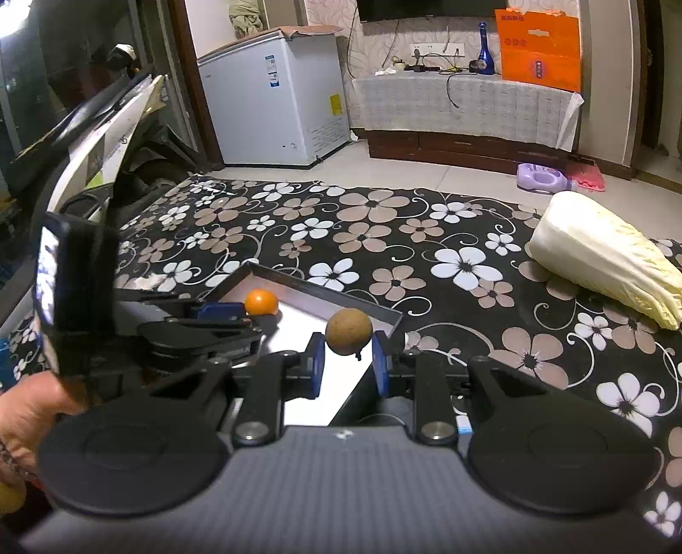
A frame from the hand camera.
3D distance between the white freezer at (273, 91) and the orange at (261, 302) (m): 1.72
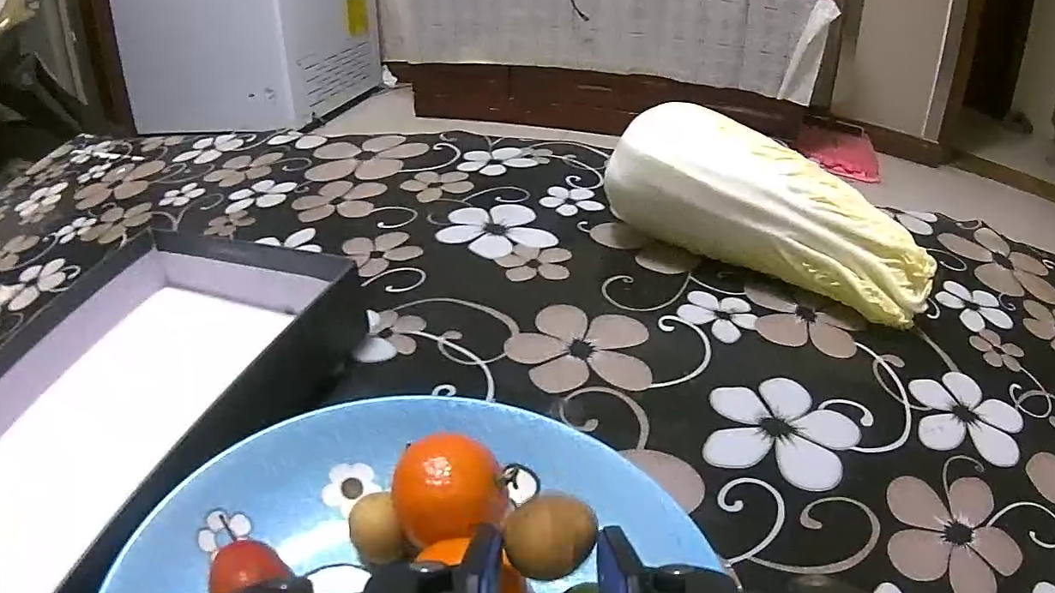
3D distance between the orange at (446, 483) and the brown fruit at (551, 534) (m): 0.07
